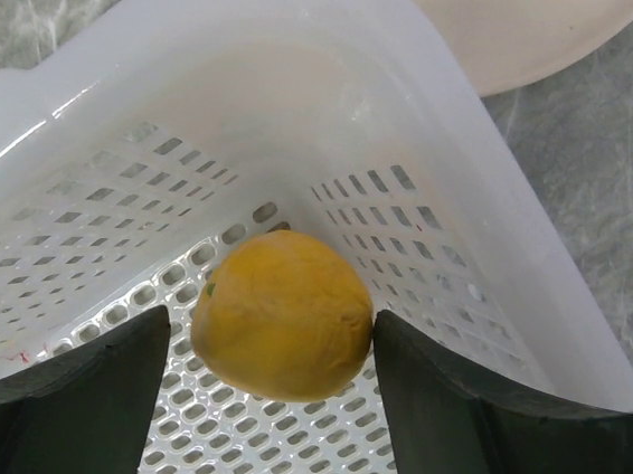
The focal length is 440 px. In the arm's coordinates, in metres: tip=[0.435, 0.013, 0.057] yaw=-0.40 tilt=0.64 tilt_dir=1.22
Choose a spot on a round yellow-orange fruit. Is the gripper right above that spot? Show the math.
Round yellow-orange fruit: at (282, 312)
Going straight down, the gripper lands at: (268, 320)
Offset right in the picture ≈ 0.006 m
Offset up in the picture ≈ 0.010 m
Picture right, in the arm's axes = (cos(yaw), sin(yaw)) = (cos(-0.40), sin(-0.40)) = (0.921, -0.389)
Picture up, in the arm's axes = (-sin(yaw), cos(yaw)) = (0.389, 0.921)
Move = offset right × picture right + offset up × picture up = 0.006 × (0.921, -0.389) + 0.010 × (0.389, 0.921) = (0.009, 0.007) m
Target = tip + move = (0.435, 0.013) + (0.009, 0.007) = (0.444, 0.020) m
Length of the move = √(0.009² + 0.007²) = 0.011 m
Lined up (within 0.02 m)? 0.011 < 0.02, so yes
